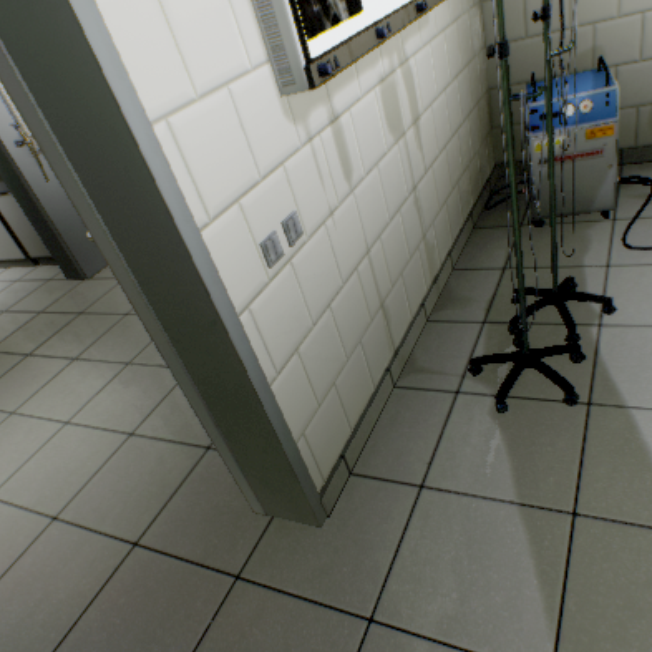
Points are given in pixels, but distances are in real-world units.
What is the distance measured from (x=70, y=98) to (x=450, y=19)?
2.40 metres

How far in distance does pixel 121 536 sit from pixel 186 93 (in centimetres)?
165

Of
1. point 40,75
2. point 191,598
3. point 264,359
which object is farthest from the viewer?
point 191,598

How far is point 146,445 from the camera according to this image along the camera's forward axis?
250 centimetres

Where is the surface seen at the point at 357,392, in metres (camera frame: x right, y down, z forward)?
(0.13, 0.27, 2.07)

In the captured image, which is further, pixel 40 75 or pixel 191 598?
pixel 191 598

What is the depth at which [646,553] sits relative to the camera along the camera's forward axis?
1.44 metres

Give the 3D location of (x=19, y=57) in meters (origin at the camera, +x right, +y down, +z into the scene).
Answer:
(-0.62, -0.54, 1.13)

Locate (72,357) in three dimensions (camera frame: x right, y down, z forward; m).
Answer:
(-1.65, 0.22, 3.49)

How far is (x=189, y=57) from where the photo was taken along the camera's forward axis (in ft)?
4.19

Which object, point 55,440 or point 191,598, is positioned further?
point 55,440

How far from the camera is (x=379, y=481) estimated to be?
1.92 metres

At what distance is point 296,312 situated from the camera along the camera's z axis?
5.51ft

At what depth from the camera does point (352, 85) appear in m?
1.97

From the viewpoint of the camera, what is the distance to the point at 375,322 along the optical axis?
220cm

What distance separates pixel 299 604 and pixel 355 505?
394 millimetres

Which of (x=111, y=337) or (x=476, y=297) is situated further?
(x=111, y=337)

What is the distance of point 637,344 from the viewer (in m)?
2.13

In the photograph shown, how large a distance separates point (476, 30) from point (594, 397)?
8.11 feet

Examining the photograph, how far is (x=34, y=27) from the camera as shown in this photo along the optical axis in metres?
1.07

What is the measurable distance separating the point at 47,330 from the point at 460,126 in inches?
125

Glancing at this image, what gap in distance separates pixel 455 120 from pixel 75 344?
2797mm

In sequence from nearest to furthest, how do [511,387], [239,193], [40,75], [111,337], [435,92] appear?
[40,75]
[239,193]
[511,387]
[435,92]
[111,337]
